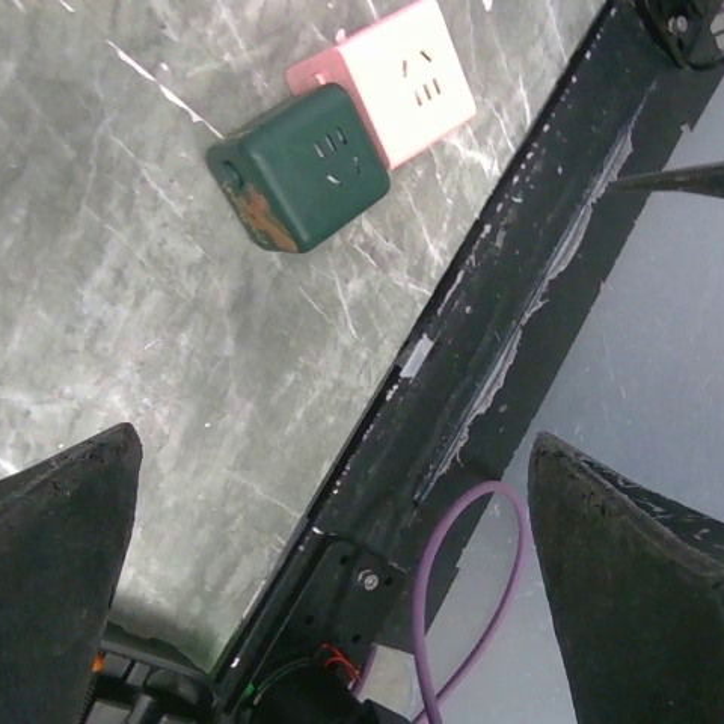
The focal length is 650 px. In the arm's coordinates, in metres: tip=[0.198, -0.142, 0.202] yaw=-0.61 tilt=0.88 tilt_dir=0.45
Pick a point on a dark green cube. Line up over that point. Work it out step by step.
Dark green cube: pixel (297, 166)
Going straight down, the gripper lands at: (143, 349)
Gap right in the image ≈ 0.054 m
Gap up in the image ≈ 0.083 m
Image right, in the arm's axes = (cos(yaw), sin(yaw)) = (cos(-0.61), sin(-0.61)) = (0.820, -0.573)
Image up, in the arm's axes = (-sin(yaw), cos(yaw)) = (0.573, 0.820)
Move = gap right × image right + gap up × image up = 0.054 × (0.820, -0.573) + 0.083 × (0.573, 0.820) = (0.092, 0.037) m
Goal = tip + move = (0.198, -0.142) + (0.092, 0.037) = (0.290, -0.105) m
Length of the move = √(0.092² + 0.037²) = 0.099 m
Lined up to begin with (within 0.02 m)? 0.099 ≥ 0.02, so no
